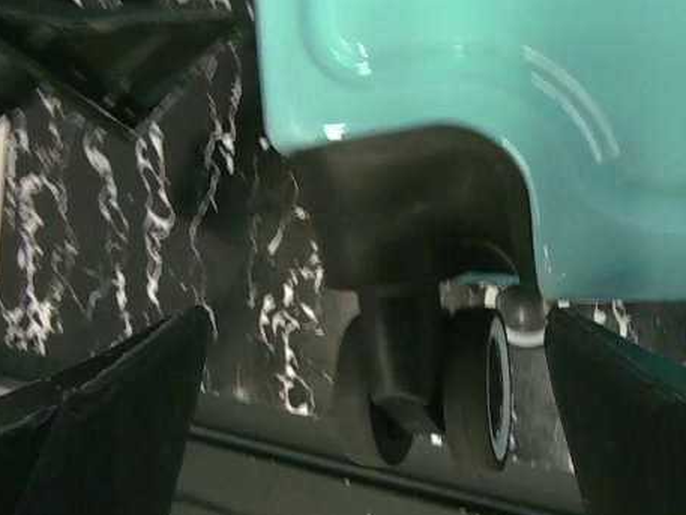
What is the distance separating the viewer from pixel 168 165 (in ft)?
1.52

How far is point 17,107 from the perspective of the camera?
32.7cm

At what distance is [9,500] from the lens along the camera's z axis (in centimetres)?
7.4

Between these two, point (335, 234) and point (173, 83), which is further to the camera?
point (173, 83)

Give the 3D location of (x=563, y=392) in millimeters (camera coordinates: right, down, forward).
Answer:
(51, 31, 133)

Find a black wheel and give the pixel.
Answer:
[458,380]

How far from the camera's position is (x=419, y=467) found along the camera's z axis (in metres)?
0.41

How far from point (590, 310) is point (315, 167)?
25.1cm

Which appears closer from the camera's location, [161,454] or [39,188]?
[161,454]

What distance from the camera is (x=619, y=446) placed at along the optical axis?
0.335ft

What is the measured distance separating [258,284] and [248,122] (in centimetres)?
11.9

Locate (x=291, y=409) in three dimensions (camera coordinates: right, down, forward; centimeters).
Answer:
(-3.8, 11.3, 44.4)

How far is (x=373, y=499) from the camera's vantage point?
0.42 m

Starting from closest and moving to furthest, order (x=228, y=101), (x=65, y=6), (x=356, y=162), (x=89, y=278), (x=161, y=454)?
1. (x=161, y=454)
2. (x=356, y=162)
3. (x=65, y=6)
4. (x=228, y=101)
5. (x=89, y=278)

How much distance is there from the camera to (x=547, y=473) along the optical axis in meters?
0.37

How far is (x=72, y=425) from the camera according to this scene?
0.09 m
